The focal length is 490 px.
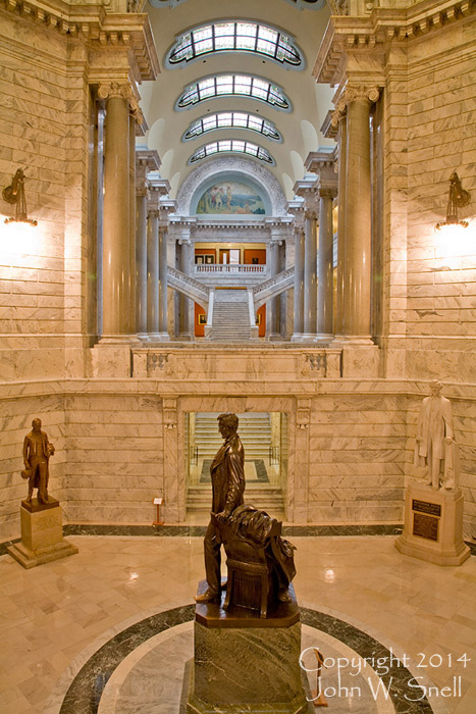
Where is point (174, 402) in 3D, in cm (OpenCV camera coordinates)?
(-142, 102, 1105)

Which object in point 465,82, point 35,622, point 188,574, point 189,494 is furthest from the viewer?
point 189,494

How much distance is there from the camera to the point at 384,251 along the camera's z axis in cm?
1166

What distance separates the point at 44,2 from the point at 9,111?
2.44m

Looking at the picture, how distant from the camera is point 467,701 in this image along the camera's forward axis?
5598 millimetres

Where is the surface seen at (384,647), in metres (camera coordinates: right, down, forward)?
(1.94, 3.83, 6.51)

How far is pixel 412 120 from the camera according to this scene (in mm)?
11305

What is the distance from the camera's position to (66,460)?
11.2m

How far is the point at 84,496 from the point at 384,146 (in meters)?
10.8

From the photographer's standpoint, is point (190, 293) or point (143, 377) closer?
point (143, 377)

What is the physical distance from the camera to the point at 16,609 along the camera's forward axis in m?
7.47

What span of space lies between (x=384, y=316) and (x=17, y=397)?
8367mm

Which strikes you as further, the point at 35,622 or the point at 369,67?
the point at 369,67

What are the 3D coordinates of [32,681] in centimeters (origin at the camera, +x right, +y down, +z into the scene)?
(-247, 389, 591)

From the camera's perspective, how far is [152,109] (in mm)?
21156

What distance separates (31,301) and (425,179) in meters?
9.25

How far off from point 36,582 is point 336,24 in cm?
1317

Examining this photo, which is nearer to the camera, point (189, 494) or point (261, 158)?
point (189, 494)

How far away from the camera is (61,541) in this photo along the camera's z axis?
31.1ft

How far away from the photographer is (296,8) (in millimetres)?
17438

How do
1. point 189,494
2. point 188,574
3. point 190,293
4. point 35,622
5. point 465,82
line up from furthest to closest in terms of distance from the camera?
1. point 190,293
2. point 189,494
3. point 465,82
4. point 188,574
5. point 35,622

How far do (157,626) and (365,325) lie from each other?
26.1 ft

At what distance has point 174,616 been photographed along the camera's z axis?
7219 millimetres
